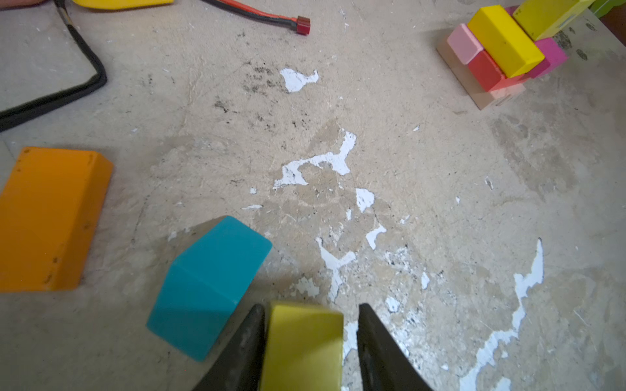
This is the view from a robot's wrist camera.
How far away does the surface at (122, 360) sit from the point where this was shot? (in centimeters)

9 centimetres

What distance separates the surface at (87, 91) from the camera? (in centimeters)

12 centimetres

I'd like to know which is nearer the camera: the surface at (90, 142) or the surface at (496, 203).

The surface at (90, 142)

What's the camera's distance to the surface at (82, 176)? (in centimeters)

10 centimetres

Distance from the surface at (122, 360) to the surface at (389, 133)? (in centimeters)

19 centimetres

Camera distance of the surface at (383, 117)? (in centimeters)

17 centimetres

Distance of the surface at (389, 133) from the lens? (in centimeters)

17 centimetres

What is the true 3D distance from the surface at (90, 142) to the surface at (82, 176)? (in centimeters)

3 centimetres

